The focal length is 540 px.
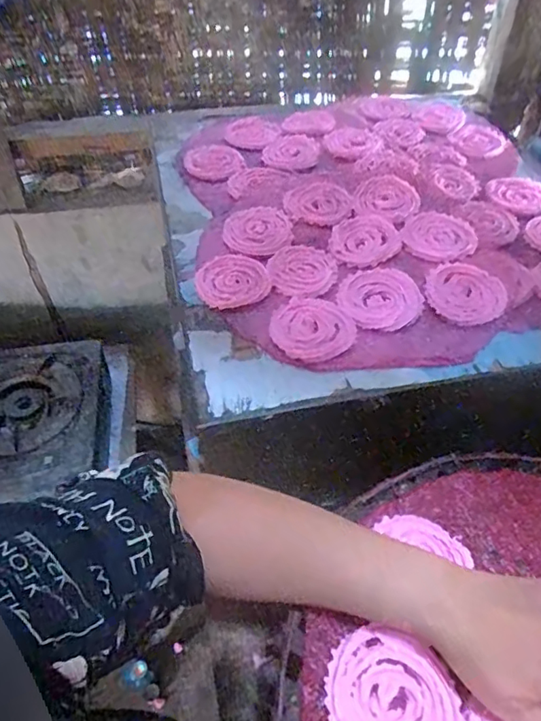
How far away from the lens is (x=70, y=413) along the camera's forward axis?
3.329 ft

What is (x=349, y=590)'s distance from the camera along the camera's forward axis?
34.8 cm

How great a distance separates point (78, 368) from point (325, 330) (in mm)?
698

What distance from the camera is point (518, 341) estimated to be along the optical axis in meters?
0.543

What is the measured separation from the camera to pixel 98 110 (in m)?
1.096

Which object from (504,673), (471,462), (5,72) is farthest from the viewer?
(5,72)

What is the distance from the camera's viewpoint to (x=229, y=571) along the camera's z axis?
1.123 ft

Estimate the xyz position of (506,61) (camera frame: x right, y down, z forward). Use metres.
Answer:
(0.459, -0.581, 1.055)

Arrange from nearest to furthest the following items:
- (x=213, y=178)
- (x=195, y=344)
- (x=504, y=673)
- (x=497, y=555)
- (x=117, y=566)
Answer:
(x=117, y=566) → (x=504, y=673) → (x=497, y=555) → (x=195, y=344) → (x=213, y=178)

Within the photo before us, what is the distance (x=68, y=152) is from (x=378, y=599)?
1028 millimetres

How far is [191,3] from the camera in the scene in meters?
0.982

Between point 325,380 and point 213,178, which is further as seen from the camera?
point 213,178

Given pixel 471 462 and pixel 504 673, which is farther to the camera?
pixel 471 462

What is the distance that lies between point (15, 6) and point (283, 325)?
0.725 metres

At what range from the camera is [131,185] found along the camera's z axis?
3.668ft

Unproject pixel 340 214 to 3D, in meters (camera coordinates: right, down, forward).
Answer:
(0.086, -0.180, 0.672)

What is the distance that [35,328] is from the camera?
1.275 m

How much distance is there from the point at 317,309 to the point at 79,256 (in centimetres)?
75.4

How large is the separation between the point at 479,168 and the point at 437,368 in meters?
0.396

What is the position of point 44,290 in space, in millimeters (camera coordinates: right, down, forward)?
(-505, -157, 1215)

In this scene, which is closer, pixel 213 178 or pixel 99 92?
pixel 213 178

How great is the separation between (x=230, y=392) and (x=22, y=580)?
0.910 ft

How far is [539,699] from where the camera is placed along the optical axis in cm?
32.1
